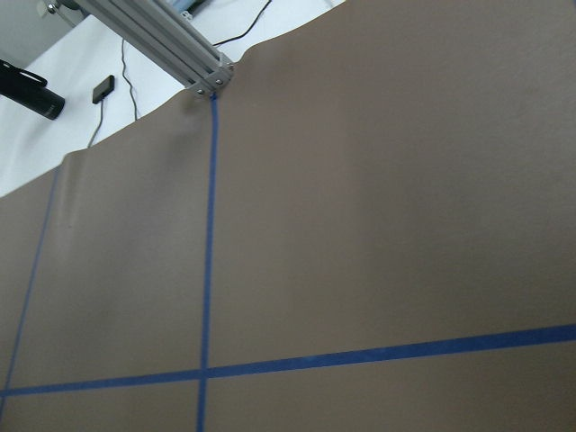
What is the Euclidean distance between the surface at (75,172) and the surface at (194,214)?
34.4 cm
Give me the direct distance from the surface at (445,246) to the surface at (278,273).
16.2 cm
Tell me the distance from the viewpoint to the surface at (177,377).
44.2 cm
